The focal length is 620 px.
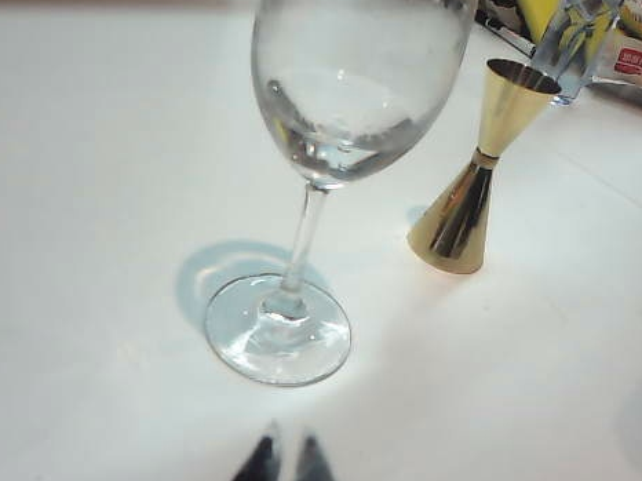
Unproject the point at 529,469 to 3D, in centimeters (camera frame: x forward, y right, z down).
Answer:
(28.6, 9.5, 10.3)

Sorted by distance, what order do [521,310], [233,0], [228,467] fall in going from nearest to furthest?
[228,467]
[521,310]
[233,0]

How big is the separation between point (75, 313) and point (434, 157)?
31.6cm

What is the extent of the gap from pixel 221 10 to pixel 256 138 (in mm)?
268

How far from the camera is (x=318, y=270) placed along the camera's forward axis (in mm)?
361

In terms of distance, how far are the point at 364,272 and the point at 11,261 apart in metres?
0.185

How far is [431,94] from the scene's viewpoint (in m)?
0.217

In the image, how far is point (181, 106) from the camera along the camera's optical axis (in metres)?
0.475

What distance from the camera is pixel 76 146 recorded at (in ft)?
1.322

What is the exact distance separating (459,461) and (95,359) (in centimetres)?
16.5

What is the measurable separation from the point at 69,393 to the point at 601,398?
0.855 feet

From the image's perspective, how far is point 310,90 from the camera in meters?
0.211

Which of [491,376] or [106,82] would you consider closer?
[491,376]

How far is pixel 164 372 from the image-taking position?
28.1cm

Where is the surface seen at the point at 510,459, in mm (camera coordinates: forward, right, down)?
(288, 86, 100)

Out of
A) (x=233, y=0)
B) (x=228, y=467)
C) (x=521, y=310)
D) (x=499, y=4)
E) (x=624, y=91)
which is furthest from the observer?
(x=499, y=4)

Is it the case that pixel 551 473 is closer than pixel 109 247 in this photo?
Yes

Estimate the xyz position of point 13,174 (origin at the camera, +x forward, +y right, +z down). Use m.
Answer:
(0.365, -0.175, -0.038)

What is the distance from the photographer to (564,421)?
314 mm

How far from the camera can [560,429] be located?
309 millimetres

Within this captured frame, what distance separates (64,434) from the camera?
0.249 m

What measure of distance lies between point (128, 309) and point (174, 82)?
0.849ft

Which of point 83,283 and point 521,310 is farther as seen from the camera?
point 521,310
